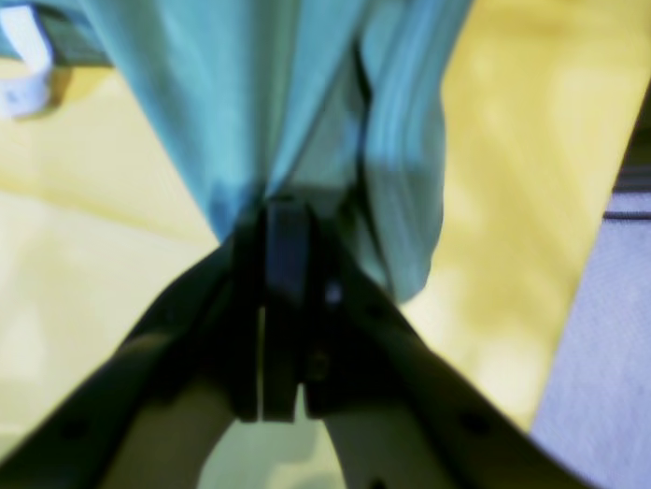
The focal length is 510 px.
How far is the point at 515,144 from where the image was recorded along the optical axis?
0.526ft

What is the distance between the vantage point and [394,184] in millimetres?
139

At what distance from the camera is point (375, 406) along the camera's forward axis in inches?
3.14

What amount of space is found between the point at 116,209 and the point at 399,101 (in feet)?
0.27

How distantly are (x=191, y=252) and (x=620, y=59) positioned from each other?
0.14 metres

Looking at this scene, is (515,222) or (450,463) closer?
(450,463)

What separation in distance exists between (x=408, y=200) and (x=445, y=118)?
29 millimetres

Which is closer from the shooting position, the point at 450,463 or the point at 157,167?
the point at 450,463

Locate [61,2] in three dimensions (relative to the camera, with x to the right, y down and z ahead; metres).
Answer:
(-0.069, -0.063, 0.129)

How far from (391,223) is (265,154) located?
0.04 meters

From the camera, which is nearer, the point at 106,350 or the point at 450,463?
the point at 450,463

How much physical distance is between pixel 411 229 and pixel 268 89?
0.05 meters

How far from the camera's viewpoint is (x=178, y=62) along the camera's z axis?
132 mm

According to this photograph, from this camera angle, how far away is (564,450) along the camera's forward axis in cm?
105.0

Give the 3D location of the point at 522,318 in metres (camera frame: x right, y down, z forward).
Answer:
(0.060, 0.023, 0.163)

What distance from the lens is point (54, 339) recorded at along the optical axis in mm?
133

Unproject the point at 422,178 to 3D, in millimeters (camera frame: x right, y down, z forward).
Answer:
(26, -18, 144)

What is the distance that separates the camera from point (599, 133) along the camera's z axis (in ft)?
0.54

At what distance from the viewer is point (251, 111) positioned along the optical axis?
0.13 meters

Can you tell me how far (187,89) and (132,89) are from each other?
0.56 inches

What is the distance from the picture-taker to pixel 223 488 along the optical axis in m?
0.14
